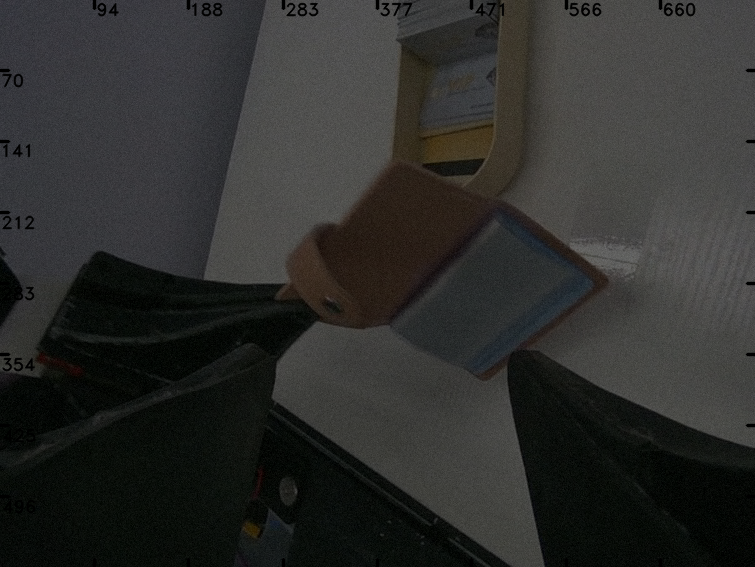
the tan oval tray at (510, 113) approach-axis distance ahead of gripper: 9.6 inches
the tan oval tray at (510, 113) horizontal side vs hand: right
